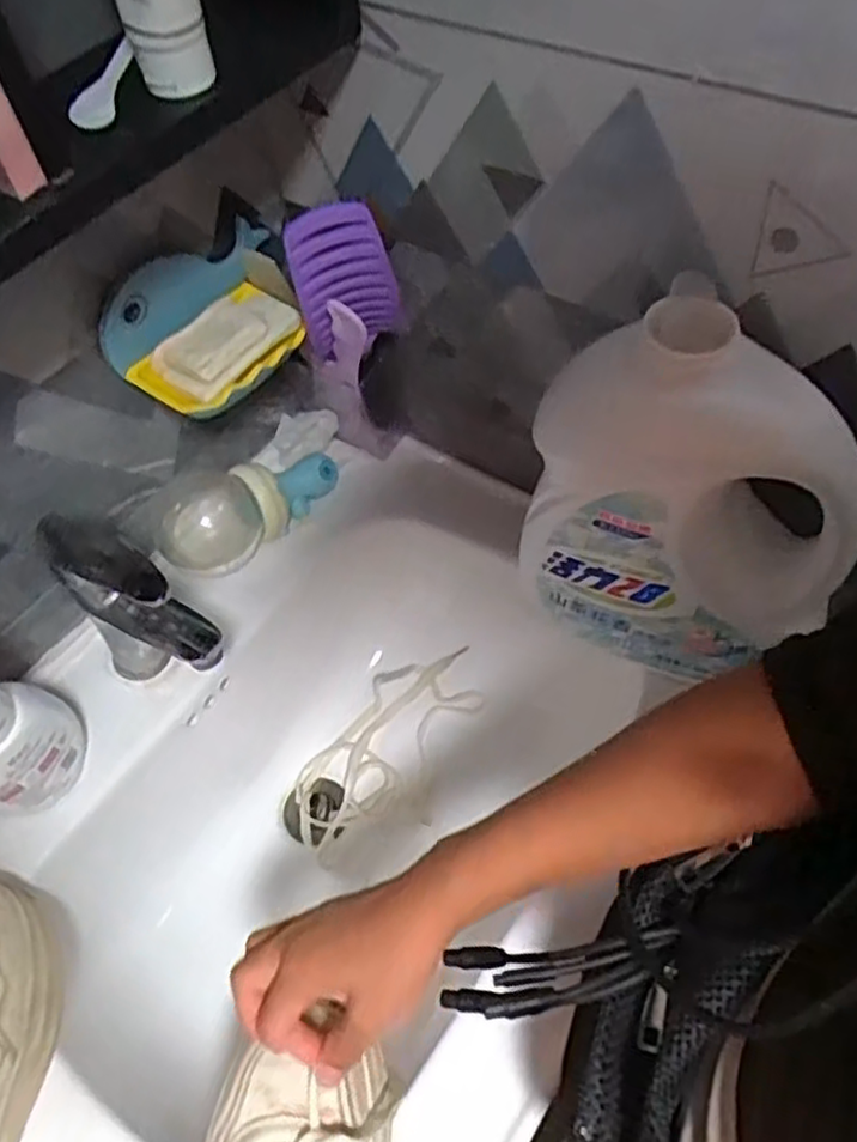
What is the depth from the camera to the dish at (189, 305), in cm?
59.7
